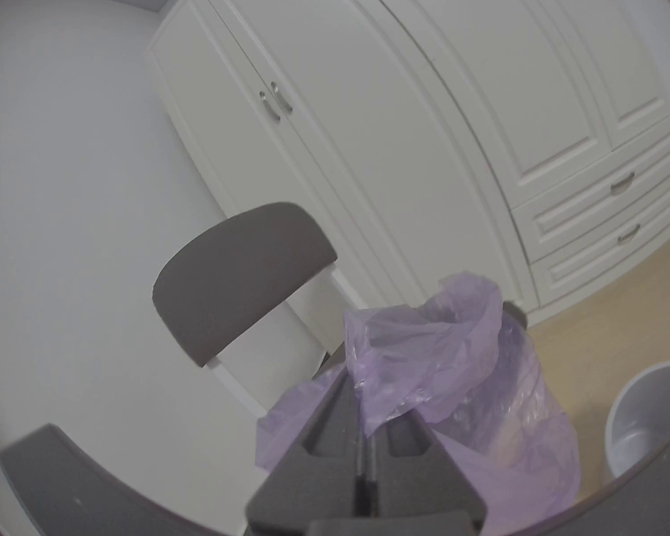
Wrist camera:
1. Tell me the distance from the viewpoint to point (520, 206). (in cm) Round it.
49 cm.
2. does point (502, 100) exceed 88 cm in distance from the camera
Nope.
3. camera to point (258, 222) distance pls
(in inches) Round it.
19 in.
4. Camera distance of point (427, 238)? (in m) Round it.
0.61 m.
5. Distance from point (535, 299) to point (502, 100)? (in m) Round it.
0.61 m.
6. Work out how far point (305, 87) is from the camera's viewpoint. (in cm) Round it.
52 cm.
